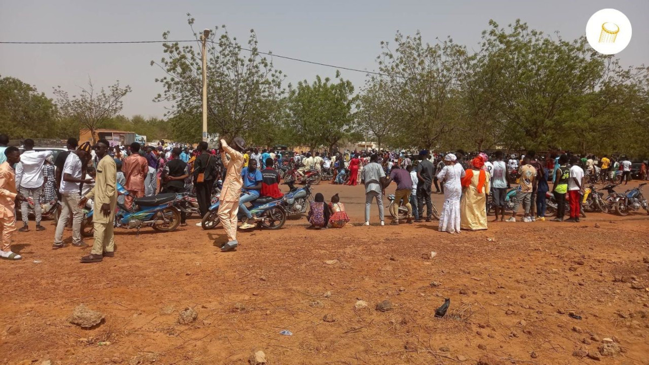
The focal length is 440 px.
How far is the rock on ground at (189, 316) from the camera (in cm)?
466.8
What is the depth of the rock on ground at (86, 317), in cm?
448.8
